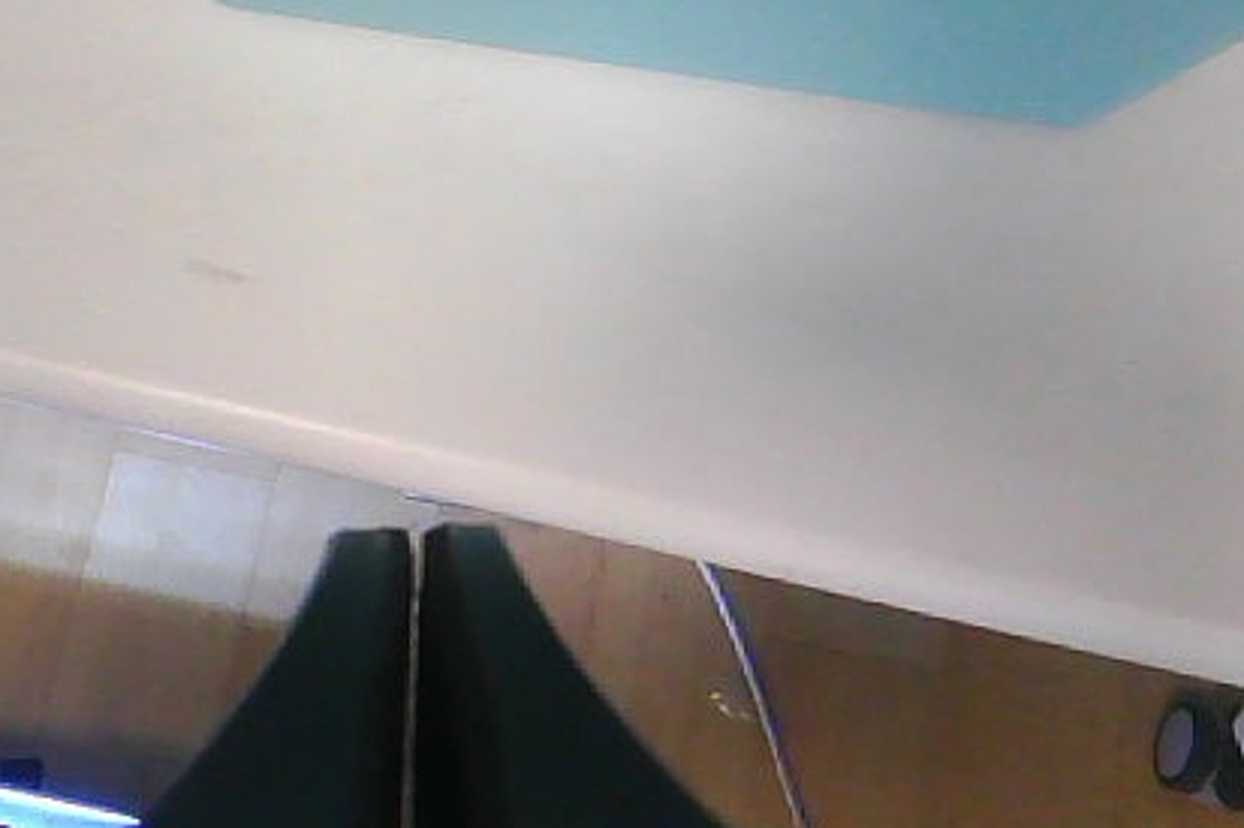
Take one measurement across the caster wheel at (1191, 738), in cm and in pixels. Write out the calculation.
Physical size ≈ 6.3 cm
Opposite edges: (1181, 789), (1199, 700)
Apparent size = sqrt((1199 - 1181)^2 + (789 - 700)^2) = 91 px
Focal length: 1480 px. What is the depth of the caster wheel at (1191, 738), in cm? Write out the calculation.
Depth = focal length * physical size / apparent size = 1480 * 6.3 / 91 = 102.5 cm
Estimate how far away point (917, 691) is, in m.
1.099
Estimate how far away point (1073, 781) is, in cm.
108.2
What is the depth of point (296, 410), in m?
0.344
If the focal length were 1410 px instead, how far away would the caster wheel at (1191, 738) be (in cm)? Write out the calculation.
Depth = focal length * physical size / apparent size = 1410 * 6.3 / 91 = 97.6 cm
